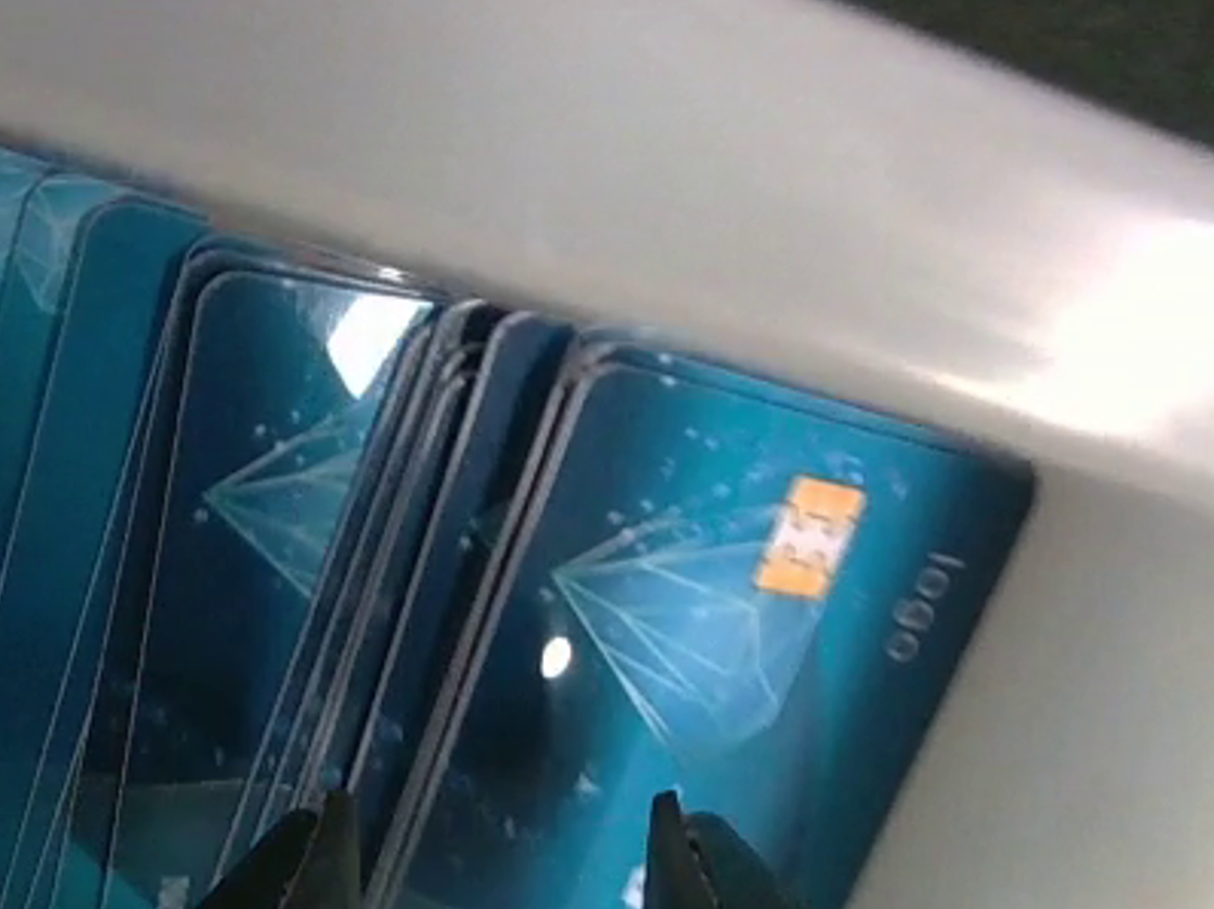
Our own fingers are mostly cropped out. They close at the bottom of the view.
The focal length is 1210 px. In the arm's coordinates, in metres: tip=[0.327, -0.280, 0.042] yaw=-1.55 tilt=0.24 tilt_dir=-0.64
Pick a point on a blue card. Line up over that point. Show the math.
Blue card: at (733, 602)
Where the gripper would land: (489, 810)
Offset right in the picture ≈ 0.022 m
Offset up in the picture ≈ 0.017 m
Picture right, in the arm's axes = (cos(yaw), sin(yaw)) = (cos(-1.55), sin(-1.55)) = (0.021, -1.000)
Picture up, in the arm's axes = (-sin(yaw), cos(yaw)) = (1.000, 0.021)
Move = offset right * picture right + offset up * picture up = 0.022 * (0.021, -1.000) + 0.017 * (1.000, 0.021) = (0.017, -0.022) m
Target = tip + move = (0.327, -0.280) + (0.017, -0.022) = (0.344, -0.302) m
Distance to move = sqrt(0.017^2 + (-0.022)^2) = 0.028 m
Lined up before the move (within 0.02 m)? 0.028 >= 0.02, so no
